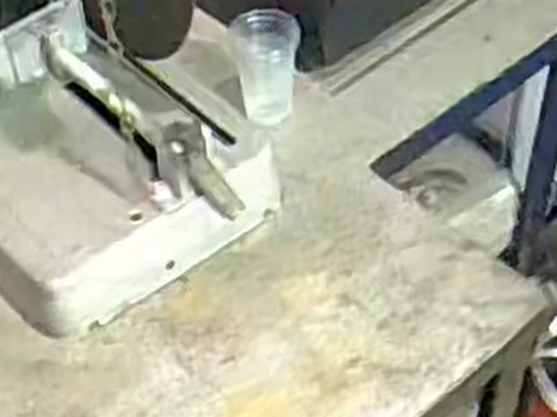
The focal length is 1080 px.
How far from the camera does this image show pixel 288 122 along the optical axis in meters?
1.119

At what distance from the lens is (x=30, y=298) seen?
910 mm

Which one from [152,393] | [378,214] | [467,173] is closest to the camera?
[152,393]

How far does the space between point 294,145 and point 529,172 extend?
0.536 m

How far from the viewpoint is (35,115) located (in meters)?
1.049

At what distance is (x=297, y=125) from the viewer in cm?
111.7

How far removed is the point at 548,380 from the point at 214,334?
73.6 cm

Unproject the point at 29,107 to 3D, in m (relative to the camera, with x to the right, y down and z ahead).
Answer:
(-0.241, -0.097, 1.053)

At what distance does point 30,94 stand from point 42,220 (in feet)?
0.560

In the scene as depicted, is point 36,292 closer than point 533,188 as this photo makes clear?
Yes

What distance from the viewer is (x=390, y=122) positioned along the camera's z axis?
1119 millimetres

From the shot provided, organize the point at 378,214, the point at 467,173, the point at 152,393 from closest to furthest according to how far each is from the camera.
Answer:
the point at 152,393 < the point at 378,214 < the point at 467,173

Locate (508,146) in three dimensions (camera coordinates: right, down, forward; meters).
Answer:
(0.318, -0.084, 1.545)

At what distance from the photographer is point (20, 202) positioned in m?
0.964

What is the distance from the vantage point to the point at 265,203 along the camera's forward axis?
40.76 inches

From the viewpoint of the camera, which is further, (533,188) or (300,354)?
(533,188)

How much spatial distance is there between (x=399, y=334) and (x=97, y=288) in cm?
26.6

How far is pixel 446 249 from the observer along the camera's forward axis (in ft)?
3.340

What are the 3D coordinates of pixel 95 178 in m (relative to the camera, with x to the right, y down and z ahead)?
(-0.169, -0.028, 1.004)

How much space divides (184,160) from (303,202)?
0.184m

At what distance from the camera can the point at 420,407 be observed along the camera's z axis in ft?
2.905

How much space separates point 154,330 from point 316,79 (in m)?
0.360

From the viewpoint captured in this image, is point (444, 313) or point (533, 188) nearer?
point (444, 313)
